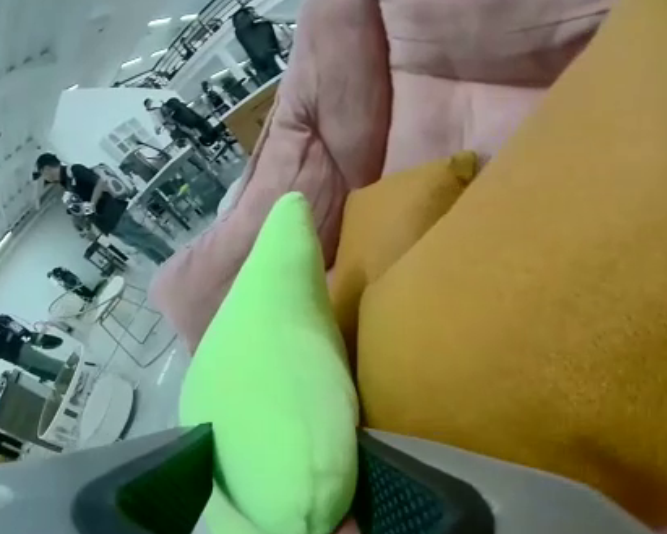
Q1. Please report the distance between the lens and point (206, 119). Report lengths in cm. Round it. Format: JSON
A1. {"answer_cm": 300}

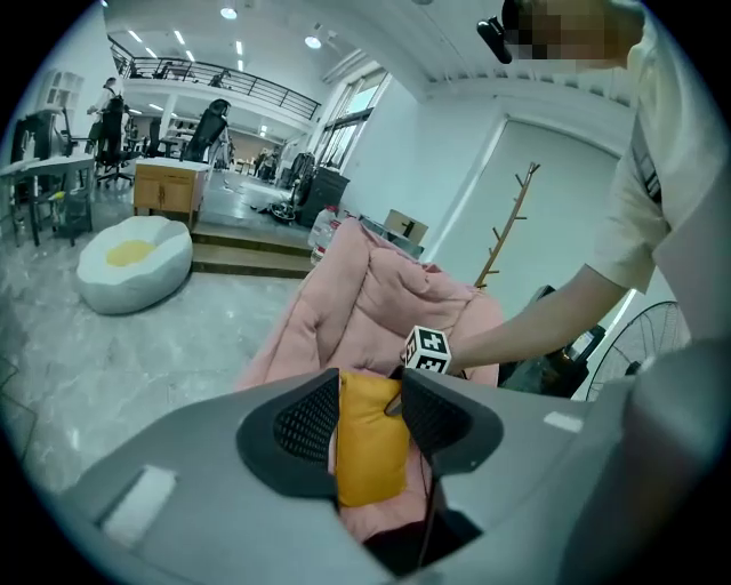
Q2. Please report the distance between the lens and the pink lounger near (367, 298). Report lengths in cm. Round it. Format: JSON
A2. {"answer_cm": 51}

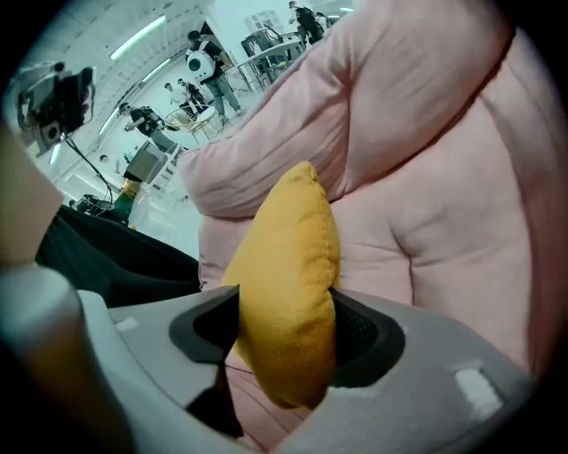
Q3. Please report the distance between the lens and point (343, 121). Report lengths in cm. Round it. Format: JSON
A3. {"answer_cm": 14}

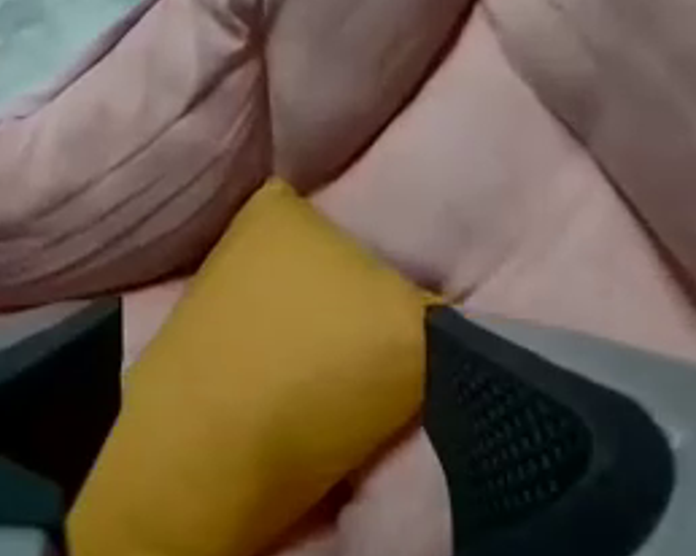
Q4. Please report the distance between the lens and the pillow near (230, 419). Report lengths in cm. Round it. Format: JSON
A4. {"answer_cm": 26}

